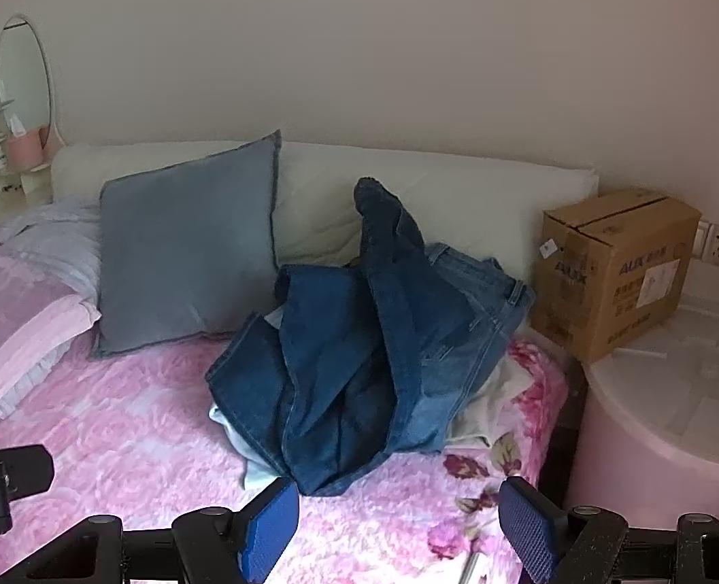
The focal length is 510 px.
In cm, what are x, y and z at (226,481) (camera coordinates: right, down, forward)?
(-19.0, 26.1, 66.0)

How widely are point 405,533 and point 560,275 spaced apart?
455 mm

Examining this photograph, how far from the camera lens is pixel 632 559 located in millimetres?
73

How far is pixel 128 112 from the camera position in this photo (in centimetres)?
132.0

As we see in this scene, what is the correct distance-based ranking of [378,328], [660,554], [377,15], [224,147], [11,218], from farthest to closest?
1. [11,218]
2. [224,147]
3. [377,15]
4. [378,328]
5. [660,554]

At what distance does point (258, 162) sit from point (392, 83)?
32.1 centimetres

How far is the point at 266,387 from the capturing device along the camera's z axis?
0.693 m

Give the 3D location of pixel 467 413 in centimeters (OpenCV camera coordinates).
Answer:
(15.1, 16.9, 68.4)

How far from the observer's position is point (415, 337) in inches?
24.86

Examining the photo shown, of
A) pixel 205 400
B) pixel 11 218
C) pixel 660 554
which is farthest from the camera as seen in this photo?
pixel 11 218

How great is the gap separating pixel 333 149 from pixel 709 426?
0.867 m

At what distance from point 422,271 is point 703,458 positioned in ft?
1.606

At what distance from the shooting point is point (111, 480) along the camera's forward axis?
66.9cm

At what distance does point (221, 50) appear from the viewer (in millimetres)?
1118

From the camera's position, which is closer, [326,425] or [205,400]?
[326,425]

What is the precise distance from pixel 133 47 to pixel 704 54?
4.497ft

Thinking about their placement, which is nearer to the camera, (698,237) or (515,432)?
(515,432)

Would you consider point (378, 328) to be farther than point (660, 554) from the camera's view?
Yes

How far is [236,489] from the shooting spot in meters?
0.646

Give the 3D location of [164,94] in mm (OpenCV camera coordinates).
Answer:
(-529, -551, 1241)

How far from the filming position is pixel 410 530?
1.835 feet

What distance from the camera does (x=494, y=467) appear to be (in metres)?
0.622

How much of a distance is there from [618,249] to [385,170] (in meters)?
0.459
